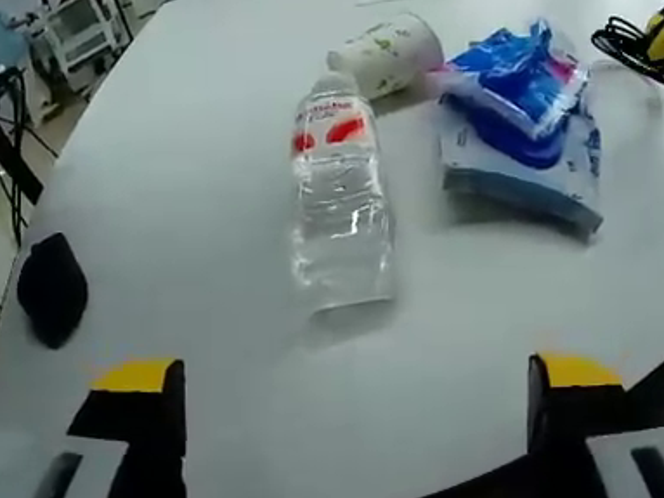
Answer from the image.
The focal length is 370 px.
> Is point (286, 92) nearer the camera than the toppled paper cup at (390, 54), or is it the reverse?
Closer: the toppled paper cup at (390, 54)
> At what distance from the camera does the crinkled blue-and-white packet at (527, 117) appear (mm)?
Roughly 207 millimetres from the viewpoint.
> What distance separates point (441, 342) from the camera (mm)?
I'd say 172 millimetres.
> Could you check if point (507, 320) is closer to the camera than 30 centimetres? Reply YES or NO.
YES
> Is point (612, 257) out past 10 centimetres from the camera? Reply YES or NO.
YES
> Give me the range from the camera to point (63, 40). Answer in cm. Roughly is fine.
The depth is 188 centimetres.
